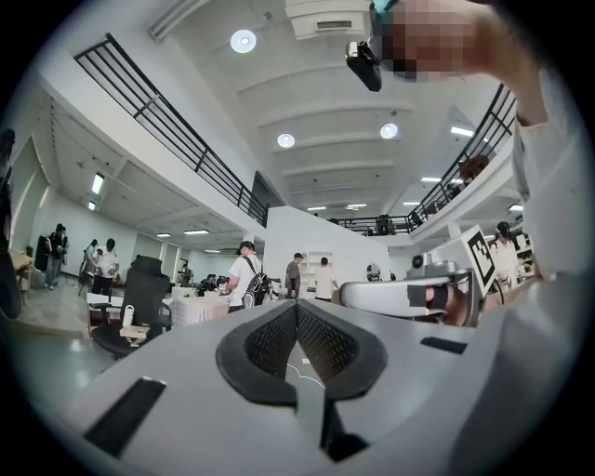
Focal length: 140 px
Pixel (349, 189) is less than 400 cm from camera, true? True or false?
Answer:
False
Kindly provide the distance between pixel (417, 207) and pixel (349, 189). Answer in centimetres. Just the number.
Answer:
361.3
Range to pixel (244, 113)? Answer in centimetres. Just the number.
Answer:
357.6
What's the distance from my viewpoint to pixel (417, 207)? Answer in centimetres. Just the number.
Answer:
468.5
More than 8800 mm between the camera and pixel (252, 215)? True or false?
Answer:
False
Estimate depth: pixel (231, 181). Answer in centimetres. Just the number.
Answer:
343.2
